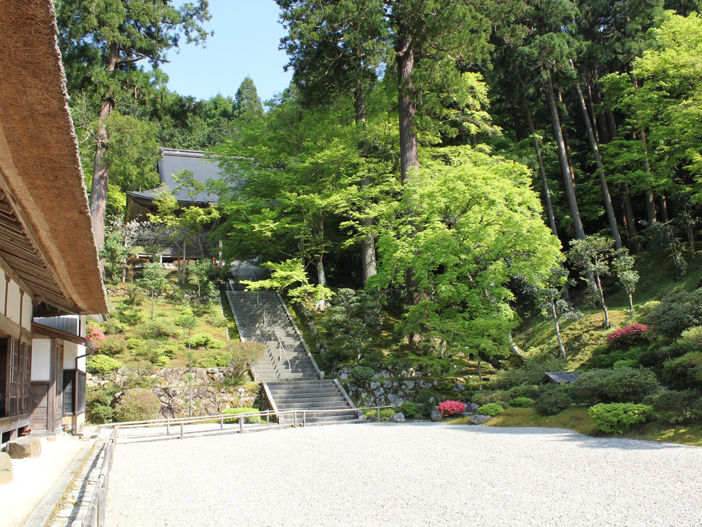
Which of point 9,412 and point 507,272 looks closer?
point 9,412

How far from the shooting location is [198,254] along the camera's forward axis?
2782cm

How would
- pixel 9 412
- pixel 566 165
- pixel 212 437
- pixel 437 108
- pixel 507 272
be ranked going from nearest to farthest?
pixel 9 412, pixel 212 437, pixel 507 272, pixel 437 108, pixel 566 165

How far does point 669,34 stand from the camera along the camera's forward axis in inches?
778

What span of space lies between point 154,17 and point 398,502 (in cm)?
2030

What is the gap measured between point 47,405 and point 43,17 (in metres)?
8.57

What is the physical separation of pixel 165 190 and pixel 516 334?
18504 millimetres

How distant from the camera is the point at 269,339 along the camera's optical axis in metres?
20.3

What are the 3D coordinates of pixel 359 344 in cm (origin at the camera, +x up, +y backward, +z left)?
(-286, -1748, -30)

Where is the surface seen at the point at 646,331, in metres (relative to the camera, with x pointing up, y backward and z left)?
(-1.90, -13.85, -8.34)

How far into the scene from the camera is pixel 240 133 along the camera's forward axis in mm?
26051

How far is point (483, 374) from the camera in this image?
17.4 meters

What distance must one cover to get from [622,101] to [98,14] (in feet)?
71.0

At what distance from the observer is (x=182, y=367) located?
16.2 m

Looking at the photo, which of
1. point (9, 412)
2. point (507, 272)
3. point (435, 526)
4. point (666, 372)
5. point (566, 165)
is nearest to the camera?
point (435, 526)

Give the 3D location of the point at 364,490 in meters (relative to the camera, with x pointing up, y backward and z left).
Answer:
(-2.89, -6.25, -0.17)

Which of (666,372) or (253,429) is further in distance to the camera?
(253,429)

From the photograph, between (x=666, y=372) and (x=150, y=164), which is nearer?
(x=666, y=372)

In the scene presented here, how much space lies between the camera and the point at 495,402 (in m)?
13.3

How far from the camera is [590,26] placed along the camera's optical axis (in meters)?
23.6

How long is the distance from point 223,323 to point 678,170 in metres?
22.0

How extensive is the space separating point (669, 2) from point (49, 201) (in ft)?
94.6

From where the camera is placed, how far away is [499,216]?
15.5 m
